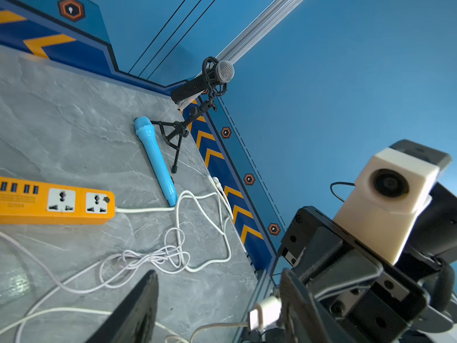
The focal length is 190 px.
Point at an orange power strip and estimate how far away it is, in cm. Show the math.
Pixel: (45, 200)
Edge pixels: (44, 224), (45, 183)
Span in the image = √((45 - 44)² + (224 - 183)²) = 41 px
Real span ≈ 5.7 cm
Distance from the camera = focal length · real span / span in the image = 190 · 5.7 / 41 = 26.4 cm
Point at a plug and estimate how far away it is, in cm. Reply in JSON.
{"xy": [263, 312], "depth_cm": 10.2}
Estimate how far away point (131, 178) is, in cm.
45.1
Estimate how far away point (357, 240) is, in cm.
16.1
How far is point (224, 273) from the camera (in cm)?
56.0
